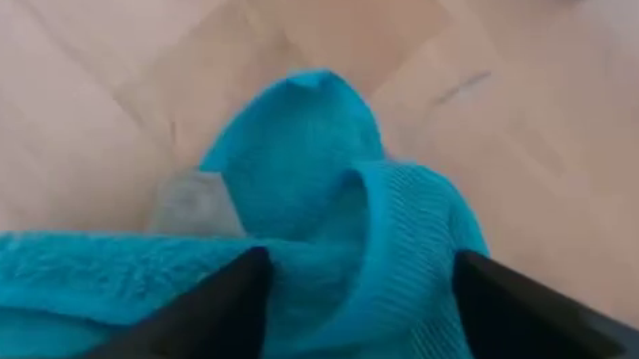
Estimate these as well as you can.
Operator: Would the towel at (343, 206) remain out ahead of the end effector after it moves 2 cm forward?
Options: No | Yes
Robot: No
